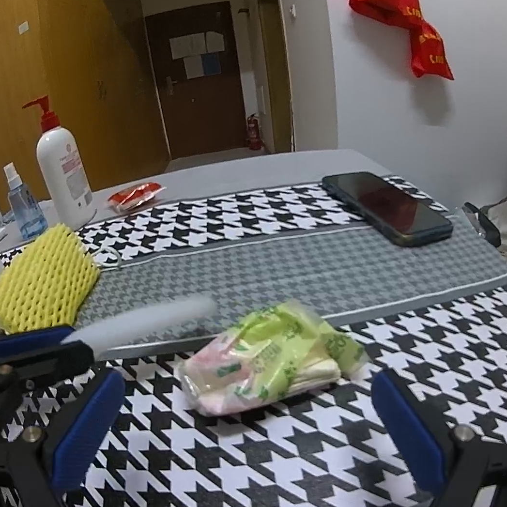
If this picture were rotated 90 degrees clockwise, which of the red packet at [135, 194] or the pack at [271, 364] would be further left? the pack
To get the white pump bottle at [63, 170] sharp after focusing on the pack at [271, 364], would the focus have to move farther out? yes
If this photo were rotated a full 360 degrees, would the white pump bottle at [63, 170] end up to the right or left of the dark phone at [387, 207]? left
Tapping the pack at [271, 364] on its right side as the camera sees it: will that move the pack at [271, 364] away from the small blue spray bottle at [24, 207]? no
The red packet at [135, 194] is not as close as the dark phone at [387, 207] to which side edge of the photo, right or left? right
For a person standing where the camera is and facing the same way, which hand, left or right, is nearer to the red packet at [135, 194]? left
